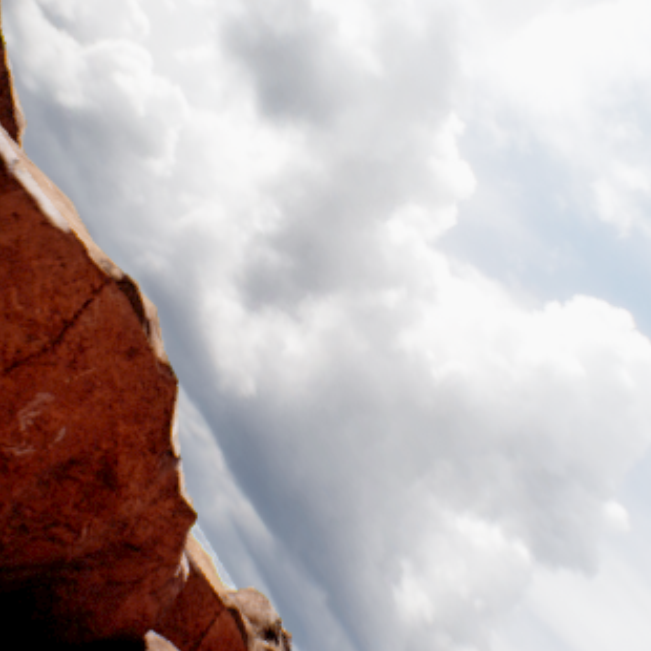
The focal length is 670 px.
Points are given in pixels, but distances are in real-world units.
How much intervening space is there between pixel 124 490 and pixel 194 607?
22366 mm

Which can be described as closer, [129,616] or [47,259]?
[47,259]

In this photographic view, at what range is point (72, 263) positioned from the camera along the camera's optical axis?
15772mm

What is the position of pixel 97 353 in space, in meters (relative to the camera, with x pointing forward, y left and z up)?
(17.85, 5.79, -0.49)

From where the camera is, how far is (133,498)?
76.9 feet

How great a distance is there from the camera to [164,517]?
26.3 meters

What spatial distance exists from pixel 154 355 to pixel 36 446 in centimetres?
358

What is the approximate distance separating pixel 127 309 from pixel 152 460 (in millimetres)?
6451

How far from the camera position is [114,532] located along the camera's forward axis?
24791 mm

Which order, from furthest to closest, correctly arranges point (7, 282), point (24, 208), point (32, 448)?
point (32, 448) → point (7, 282) → point (24, 208)

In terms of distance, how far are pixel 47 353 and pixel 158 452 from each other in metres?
6.43

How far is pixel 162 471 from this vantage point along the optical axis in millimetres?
23509

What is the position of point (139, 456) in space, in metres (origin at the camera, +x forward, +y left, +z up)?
(21.91, 5.64, -3.66)

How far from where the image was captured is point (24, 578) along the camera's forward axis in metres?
24.9

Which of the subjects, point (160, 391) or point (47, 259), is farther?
point (160, 391)

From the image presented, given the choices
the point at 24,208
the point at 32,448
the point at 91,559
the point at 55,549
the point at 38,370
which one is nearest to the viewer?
the point at 24,208

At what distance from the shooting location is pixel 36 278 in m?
15.5

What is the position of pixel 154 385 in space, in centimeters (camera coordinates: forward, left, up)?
(2015, 489, -144)

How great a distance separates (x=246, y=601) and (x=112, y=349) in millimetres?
51220

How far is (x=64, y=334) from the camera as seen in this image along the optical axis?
1686cm

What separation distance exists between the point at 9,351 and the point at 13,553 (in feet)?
29.8

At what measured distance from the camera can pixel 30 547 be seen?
2291 centimetres
